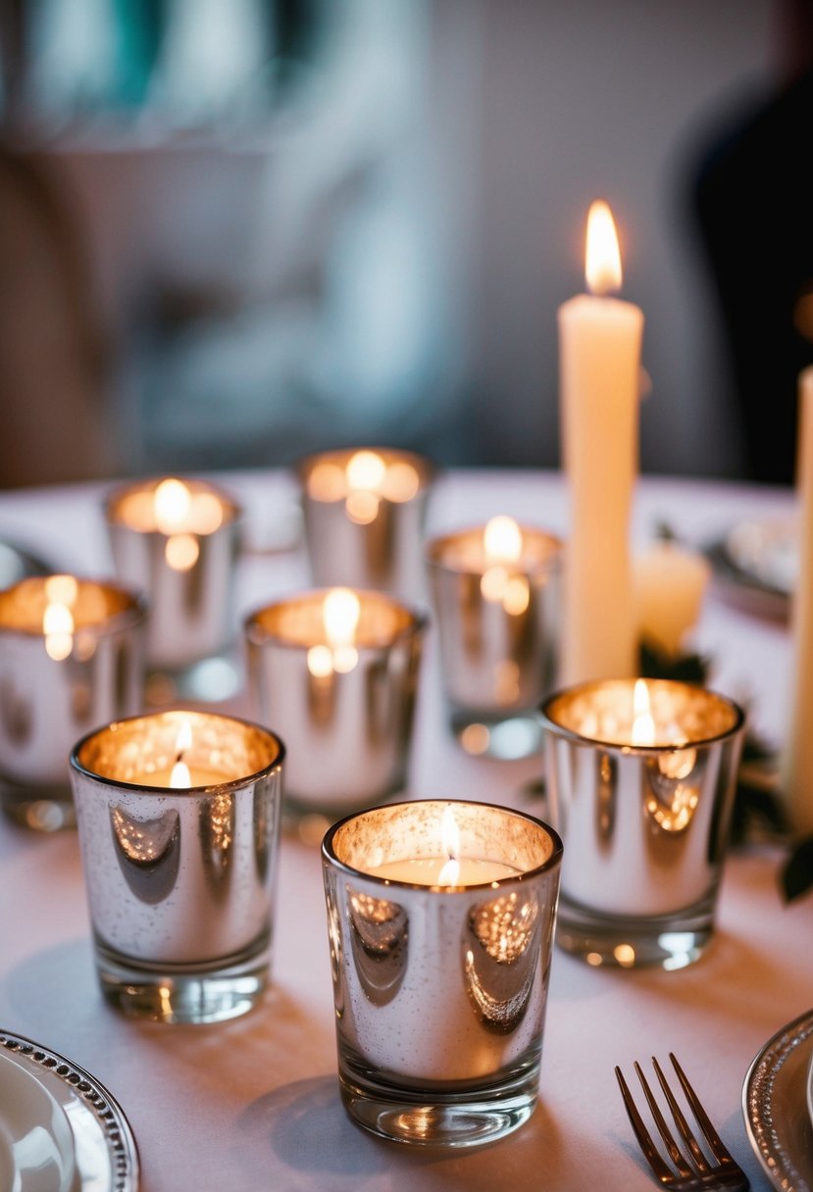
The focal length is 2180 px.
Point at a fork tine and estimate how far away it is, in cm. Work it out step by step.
Location: (642, 1132)
Endpoints: (617, 1065), (665, 1182)
Span in the image = √((665 − 617)² + (1182 − 1065)²) = 126 px
Actual span ≈ 3.0 cm
Distance from the camera = focal length × actual span / span in the image = 2180 × 3.0 / 126 = 51.9 cm
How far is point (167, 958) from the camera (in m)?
0.569
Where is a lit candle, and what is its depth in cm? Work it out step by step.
Location: (598, 462)
Endpoints: (598, 676), (602, 204)
Span in the image = √((602 − 598)² + (676 − 204)²) = 472 px
Actual span ≈ 14.9 cm
Distance from the camera = focal length × actual span / span in the image = 2180 × 14.9 / 472 = 68.8 cm
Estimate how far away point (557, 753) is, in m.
0.599
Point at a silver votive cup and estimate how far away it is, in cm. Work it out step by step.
Location: (441, 967)
Endpoints: (436, 1146), (441, 802)
Span in the image = √((441 − 436)² + (1146 − 802)²) = 344 px
Actual span ≈ 8.1 cm
Distance from the camera = focal length × actual span / span in the image = 2180 × 8.1 / 344 = 51.3 cm
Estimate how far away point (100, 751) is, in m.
0.596
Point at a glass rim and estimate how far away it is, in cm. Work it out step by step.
Location: (443, 889)
Endpoints: (322, 849), (563, 849)
Span in the image = 563 − 322 = 241 px
Actual span ≈ 5.7 cm
Distance from the camera = focal length × actual span / span in the image = 2180 × 5.7 / 241 = 51.6 cm
